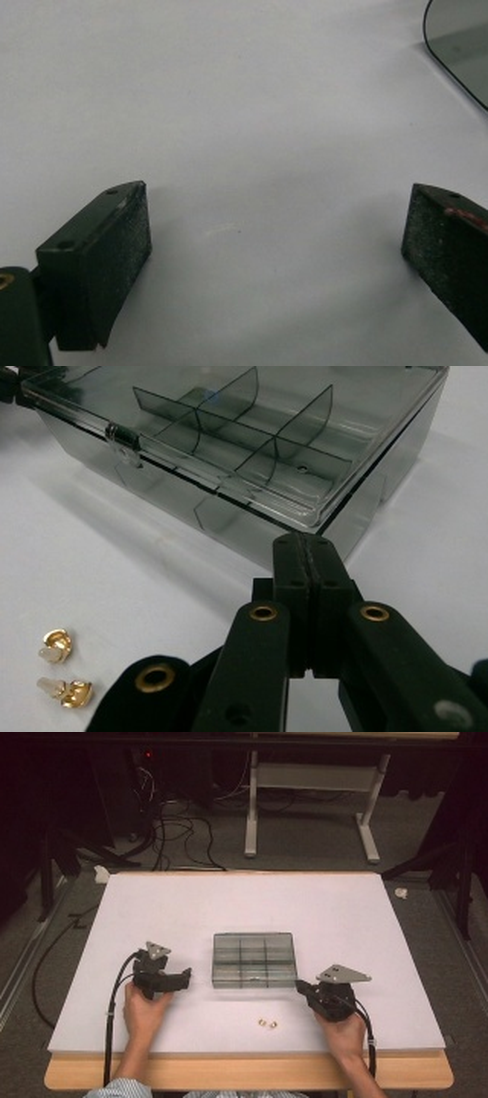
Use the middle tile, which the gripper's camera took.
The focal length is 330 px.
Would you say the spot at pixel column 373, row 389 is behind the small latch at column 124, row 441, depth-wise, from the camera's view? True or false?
true
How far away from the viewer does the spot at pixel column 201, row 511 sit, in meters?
The depth is 0.147 meters.
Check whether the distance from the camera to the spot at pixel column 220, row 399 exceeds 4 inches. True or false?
true
